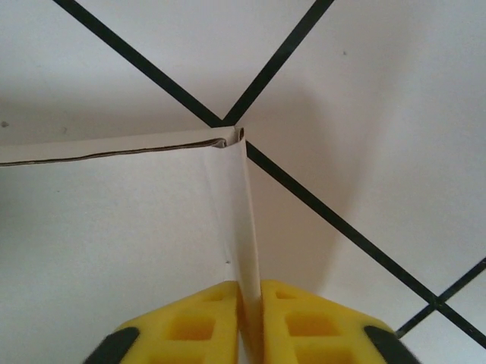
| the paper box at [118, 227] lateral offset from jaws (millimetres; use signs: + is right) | -45 |
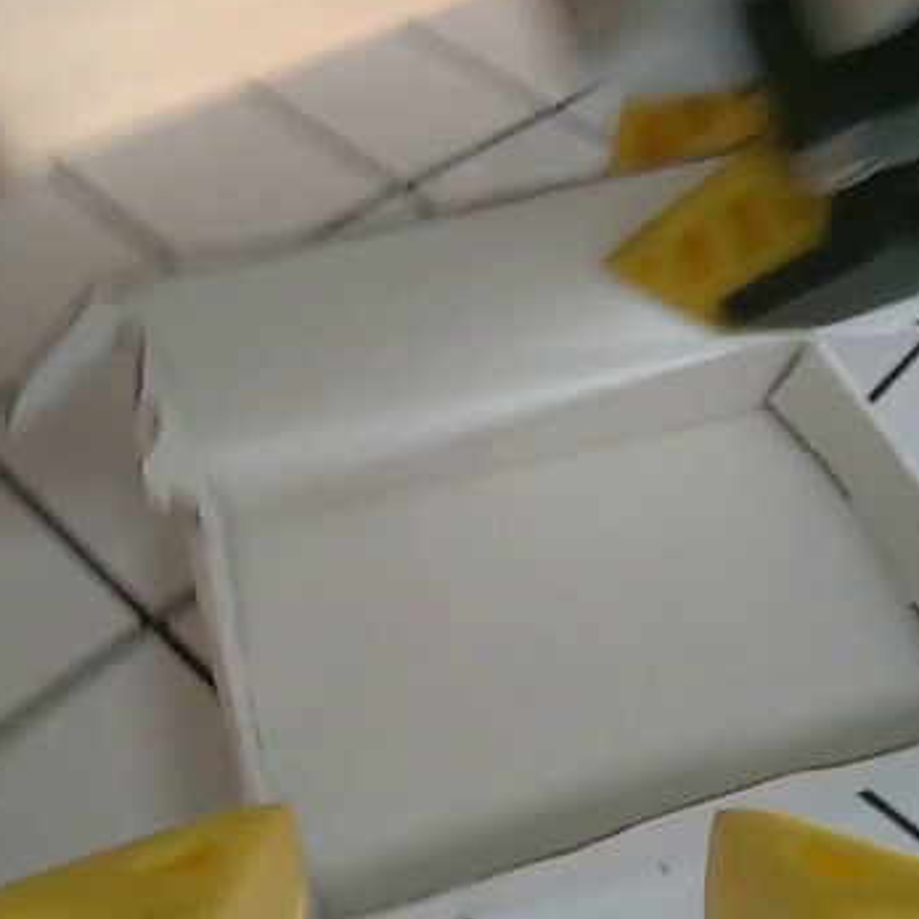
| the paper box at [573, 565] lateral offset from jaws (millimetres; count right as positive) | 23 |
